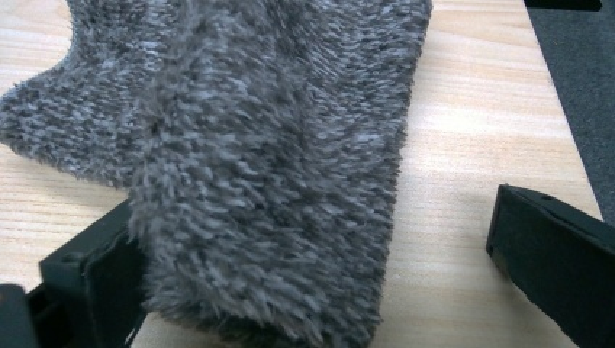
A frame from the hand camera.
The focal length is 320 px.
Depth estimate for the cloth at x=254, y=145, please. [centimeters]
6.2 centimeters or so.

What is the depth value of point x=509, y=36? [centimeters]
Estimated at 13.9 centimeters.

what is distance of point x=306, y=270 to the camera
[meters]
Its depth is about 0.060 meters.

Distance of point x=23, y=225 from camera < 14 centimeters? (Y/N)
Y

